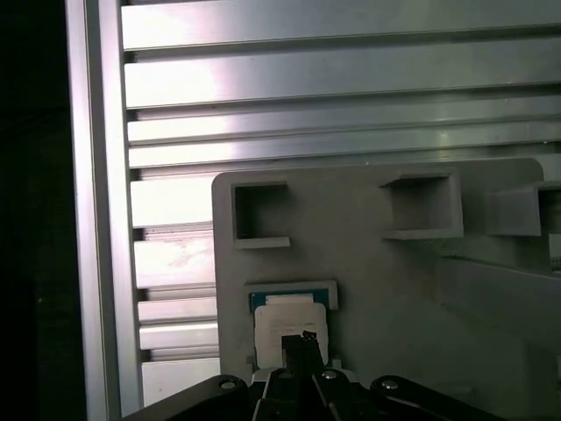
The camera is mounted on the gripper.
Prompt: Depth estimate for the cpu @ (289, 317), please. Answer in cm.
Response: Approximately 20.6 centimeters

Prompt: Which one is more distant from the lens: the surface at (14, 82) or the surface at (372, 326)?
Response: The surface at (14, 82)

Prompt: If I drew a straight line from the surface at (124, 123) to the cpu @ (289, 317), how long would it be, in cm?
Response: Approximately 16.6 centimeters

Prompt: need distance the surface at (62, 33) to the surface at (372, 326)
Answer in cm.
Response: Approximately 128.5 centimeters

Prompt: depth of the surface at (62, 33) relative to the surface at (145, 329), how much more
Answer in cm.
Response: Approximately 84.1 centimeters

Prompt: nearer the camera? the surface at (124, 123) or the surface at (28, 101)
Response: The surface at (124, 123)

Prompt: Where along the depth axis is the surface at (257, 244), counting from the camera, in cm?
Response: Approximately 18.5 centimeters

